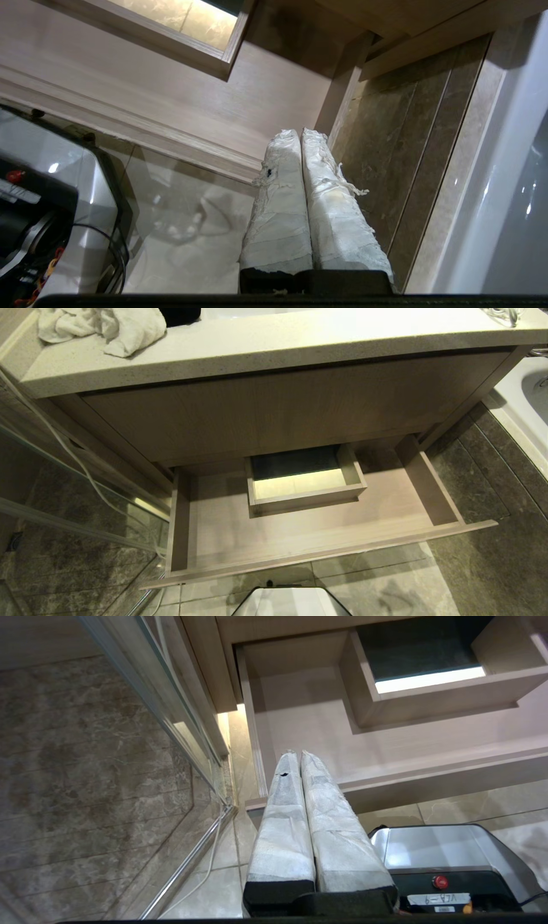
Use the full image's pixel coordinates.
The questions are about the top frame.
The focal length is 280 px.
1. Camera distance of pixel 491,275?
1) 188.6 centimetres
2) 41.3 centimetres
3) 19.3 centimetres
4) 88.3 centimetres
2
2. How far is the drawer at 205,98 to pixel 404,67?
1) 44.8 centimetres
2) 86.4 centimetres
1
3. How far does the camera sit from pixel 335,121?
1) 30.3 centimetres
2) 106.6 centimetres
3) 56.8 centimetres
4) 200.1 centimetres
3
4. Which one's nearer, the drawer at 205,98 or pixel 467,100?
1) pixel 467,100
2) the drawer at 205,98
1
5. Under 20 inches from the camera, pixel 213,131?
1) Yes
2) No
2
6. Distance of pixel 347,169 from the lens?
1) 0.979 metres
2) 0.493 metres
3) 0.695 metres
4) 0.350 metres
3
